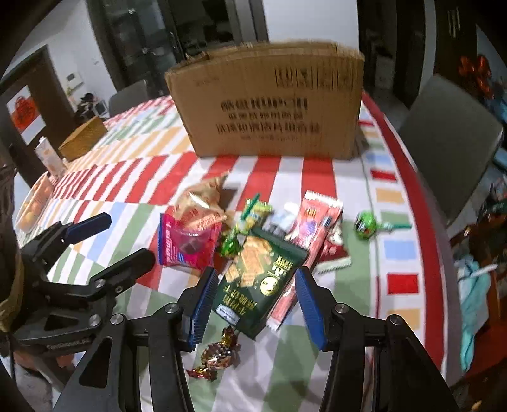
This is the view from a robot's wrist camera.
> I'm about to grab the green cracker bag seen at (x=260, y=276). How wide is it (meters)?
about 0.047 m
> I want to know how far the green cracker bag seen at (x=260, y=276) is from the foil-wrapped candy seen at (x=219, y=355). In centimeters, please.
about 7.5 cm
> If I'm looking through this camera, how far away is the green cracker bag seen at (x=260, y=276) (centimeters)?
about 14.9 cm
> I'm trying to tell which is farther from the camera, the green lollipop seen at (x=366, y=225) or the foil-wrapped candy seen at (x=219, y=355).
the green lollipop
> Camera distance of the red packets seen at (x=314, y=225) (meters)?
about 0.166 m
